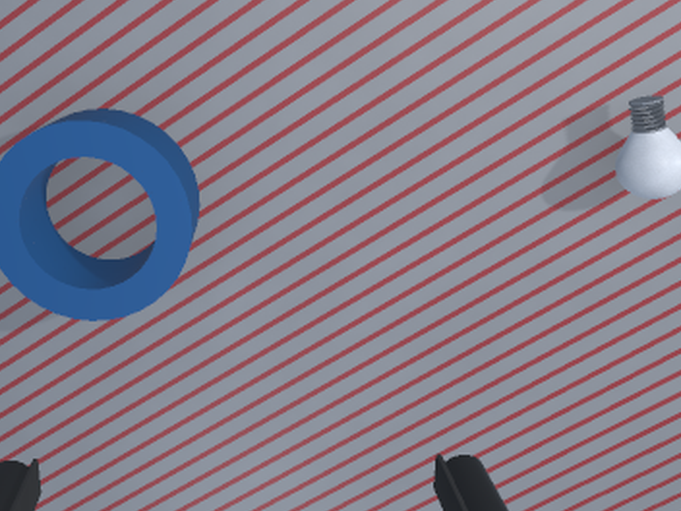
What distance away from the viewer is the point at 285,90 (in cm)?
38.6

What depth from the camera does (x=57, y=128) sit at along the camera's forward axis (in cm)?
33.1

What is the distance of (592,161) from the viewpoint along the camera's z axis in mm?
422

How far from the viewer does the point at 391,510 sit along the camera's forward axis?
49.4 cm

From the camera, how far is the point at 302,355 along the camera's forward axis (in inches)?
17.55

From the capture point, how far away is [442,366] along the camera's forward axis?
0.459 m

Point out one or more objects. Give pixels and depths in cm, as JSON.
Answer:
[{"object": "bulb", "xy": [652, 153], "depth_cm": 39.1}]

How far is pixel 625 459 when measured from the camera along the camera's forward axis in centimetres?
49.8
